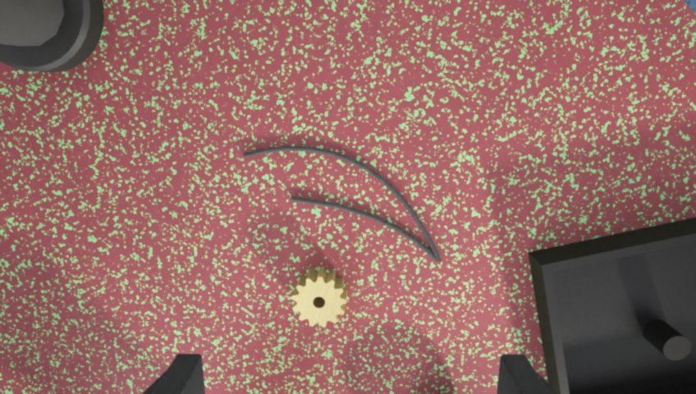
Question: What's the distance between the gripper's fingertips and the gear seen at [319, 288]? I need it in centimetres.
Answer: 21.9 centimetres

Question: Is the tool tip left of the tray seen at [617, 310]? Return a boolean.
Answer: True

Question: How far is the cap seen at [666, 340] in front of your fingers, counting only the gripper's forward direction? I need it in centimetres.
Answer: 19.3 centimetres

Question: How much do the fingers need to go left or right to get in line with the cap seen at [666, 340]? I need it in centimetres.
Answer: Right 23.9 centimetres

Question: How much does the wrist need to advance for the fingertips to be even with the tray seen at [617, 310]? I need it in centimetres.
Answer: 21.9 centimetres

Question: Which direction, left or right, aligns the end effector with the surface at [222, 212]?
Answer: Left

